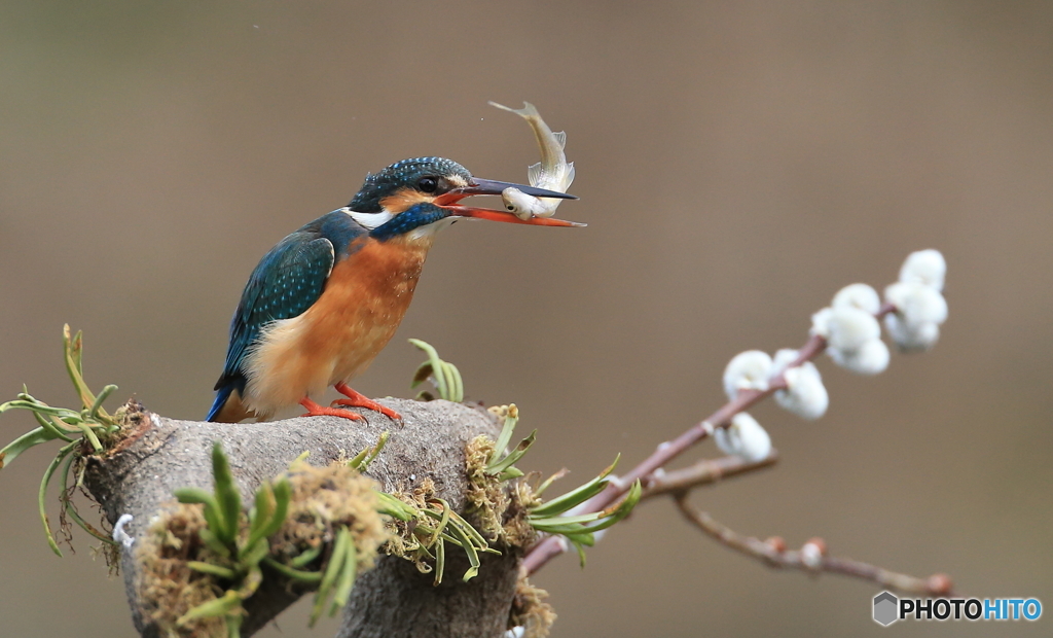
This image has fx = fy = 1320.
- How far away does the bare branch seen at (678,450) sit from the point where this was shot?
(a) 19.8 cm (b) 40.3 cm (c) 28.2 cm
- (b) 40.3 cm
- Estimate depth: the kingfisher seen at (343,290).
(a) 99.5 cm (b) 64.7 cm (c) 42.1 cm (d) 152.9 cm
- (c) 42.1 cm
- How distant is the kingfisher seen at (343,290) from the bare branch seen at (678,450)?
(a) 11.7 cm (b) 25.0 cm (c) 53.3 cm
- (a) 11.7 cm
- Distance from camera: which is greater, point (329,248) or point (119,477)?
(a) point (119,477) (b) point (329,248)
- (b) point (329,248)
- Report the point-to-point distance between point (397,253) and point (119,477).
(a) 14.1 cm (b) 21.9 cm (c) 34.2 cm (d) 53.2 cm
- (a) 14.1 cm
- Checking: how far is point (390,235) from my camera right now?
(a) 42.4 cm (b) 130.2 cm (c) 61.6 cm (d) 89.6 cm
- (a) 42.4 cm
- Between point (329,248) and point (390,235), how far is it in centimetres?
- 2.0 cm
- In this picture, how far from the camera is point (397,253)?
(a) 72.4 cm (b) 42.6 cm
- (b) 42.6 cm
